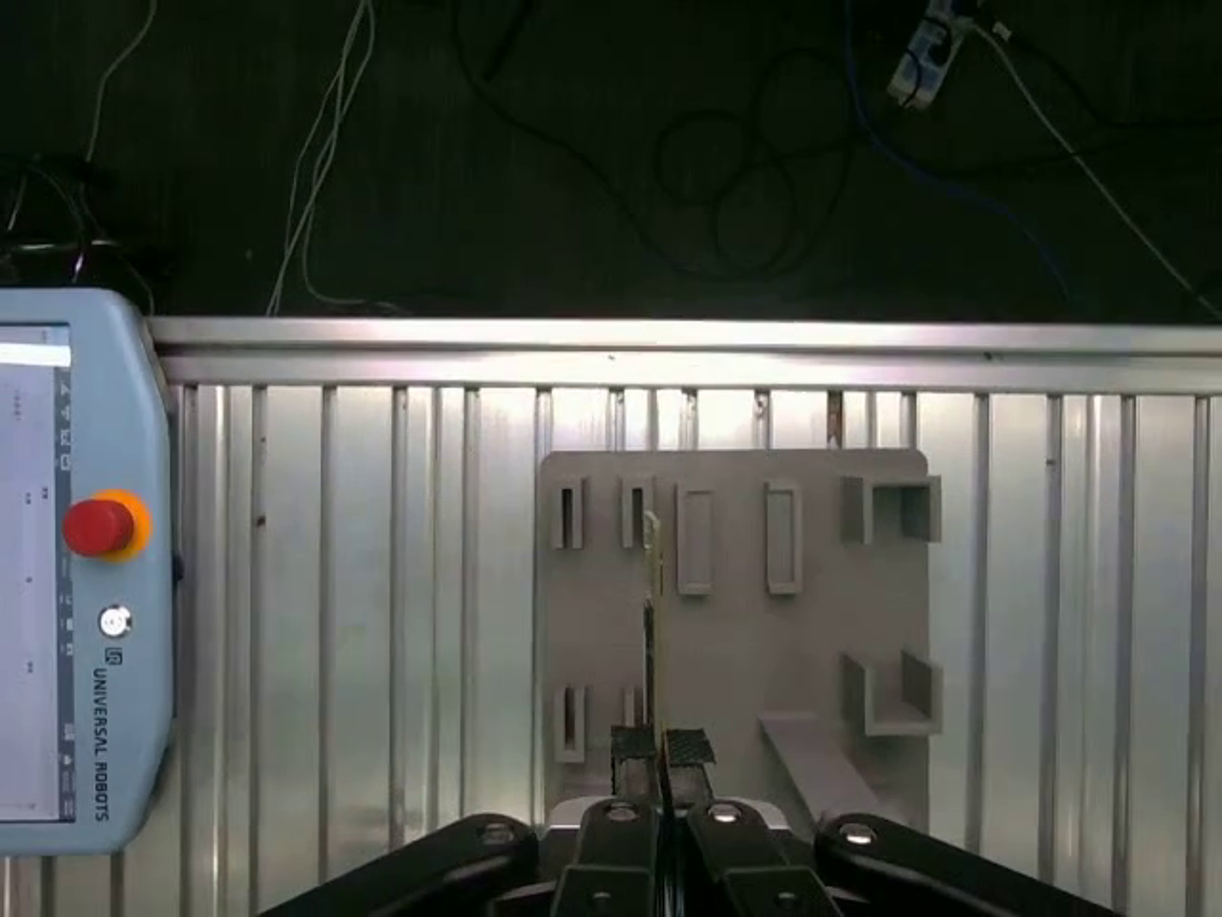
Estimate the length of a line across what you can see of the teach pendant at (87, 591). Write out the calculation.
True span ≈ 29.4 cm
Opposite edges: (87, 289), (87, 853)
Span in pixels = 853 − 289 = 564 px
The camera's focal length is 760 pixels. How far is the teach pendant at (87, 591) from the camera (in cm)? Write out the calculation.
Distance = focal length × true span / span in pixels = 760 × 29.4 / 564 = 39.6 cm
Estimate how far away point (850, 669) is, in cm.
39.3
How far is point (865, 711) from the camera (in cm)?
36.7
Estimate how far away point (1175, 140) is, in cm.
122.5
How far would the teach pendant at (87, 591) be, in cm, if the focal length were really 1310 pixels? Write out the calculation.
Distance = focal length × true span / span in pixels = 1310 × 29.4 / 564 = 68.3 cm
